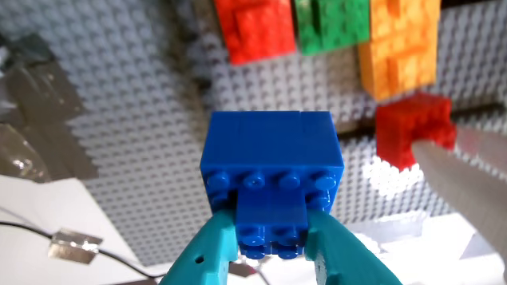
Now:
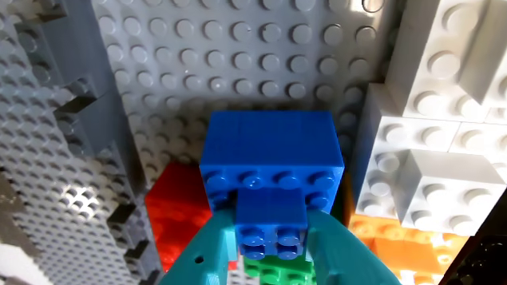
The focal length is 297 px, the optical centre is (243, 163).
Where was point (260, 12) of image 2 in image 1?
out of view
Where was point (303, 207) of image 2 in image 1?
on the gripper
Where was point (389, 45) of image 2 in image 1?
out of view
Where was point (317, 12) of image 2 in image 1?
out of view
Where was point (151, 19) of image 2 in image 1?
out of view
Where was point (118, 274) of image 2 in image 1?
[175, 164]
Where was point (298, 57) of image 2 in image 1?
out of view
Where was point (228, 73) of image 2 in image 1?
out of view
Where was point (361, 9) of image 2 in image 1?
out of view
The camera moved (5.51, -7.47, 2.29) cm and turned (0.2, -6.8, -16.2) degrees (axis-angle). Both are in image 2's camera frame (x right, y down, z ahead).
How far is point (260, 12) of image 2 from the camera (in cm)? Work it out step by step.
Match in image 1: out of view, so can't triangulate
Depth by eye ~ 7.2 cm
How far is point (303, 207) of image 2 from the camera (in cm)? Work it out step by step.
Match in image 1: it moves with the camera, so can't triangulate
Depth by eye ~ 6.9 cm
